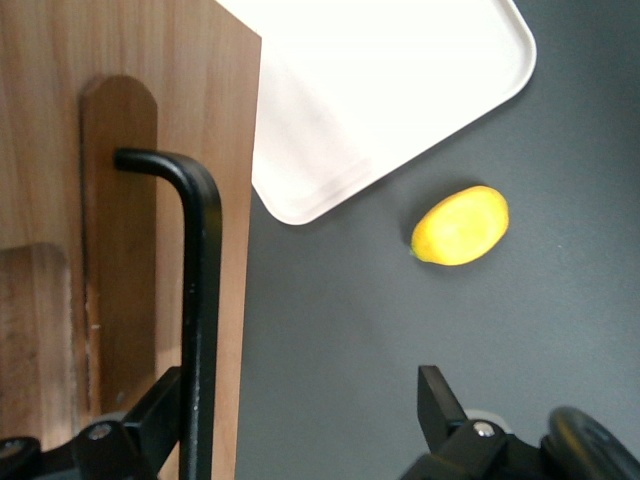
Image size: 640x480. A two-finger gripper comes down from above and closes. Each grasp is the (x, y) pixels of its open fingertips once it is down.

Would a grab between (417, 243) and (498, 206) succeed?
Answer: No

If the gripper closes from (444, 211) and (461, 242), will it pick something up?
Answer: No

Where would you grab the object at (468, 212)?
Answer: [[436, 188], [477, 261]]

